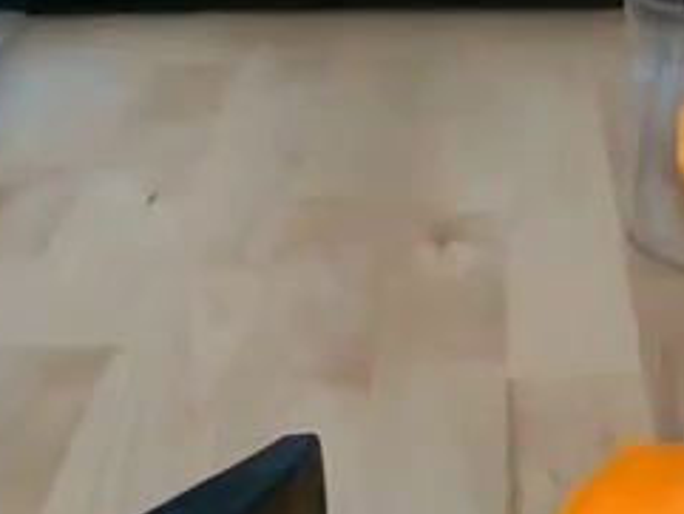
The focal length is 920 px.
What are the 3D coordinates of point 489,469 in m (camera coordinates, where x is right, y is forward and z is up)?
(0.046, 0.279, -0.066)

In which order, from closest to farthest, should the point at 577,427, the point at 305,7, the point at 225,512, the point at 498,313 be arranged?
the point at 225,512 < the point at 577,427 < the point at 498,313 < the point at 305,7

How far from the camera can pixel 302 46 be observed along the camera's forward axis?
53.1cm

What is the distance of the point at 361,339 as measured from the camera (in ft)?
1.096

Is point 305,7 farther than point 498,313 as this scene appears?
Yes

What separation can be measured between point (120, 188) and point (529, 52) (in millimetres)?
224

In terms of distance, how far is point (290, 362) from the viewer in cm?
32.9

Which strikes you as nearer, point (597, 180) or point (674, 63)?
point (674, 63)

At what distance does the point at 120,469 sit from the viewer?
300 mm

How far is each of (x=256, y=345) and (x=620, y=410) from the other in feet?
0.429

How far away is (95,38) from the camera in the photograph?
1.848 ft

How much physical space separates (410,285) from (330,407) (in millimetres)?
67

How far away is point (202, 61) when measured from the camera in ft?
1.723

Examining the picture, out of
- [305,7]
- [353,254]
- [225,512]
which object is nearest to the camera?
[225,512]

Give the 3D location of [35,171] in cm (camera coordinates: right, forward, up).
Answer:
(-13.5, 45.2, 3.7)

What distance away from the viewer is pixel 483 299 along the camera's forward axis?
1.124 ft

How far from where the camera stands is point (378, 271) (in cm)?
36.5

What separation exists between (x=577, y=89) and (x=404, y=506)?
269mm

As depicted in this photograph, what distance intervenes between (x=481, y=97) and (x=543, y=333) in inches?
6.96

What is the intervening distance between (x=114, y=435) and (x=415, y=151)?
0.192 metres

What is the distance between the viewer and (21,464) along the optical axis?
308mm

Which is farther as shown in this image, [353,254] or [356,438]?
[353,254]

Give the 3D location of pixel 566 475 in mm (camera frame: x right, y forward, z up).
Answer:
(69, 272, -67)
